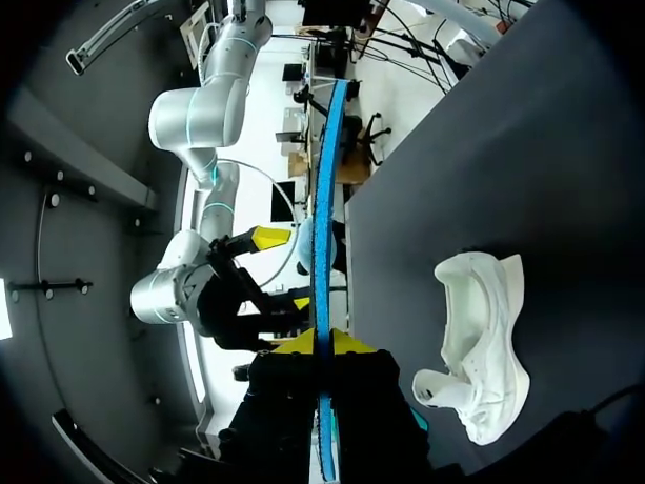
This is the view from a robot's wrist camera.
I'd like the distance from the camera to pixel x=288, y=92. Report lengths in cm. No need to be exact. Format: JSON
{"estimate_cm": 346}
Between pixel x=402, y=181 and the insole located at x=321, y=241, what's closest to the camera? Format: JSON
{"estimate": "insole located at x=321, y=241"}
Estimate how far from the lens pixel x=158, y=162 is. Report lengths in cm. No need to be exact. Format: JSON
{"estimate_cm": 259}
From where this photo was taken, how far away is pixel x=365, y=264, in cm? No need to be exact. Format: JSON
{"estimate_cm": 80}
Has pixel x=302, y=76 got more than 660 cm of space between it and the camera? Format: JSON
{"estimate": false}
